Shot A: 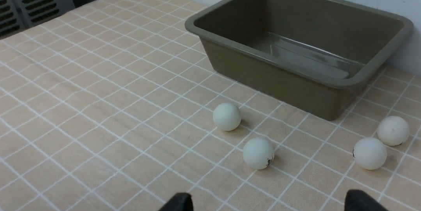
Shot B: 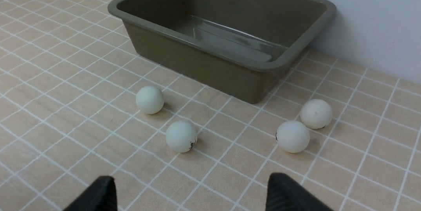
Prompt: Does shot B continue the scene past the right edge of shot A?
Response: yes

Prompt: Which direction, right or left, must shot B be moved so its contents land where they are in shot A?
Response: right

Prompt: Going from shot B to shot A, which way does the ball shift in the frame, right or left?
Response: right

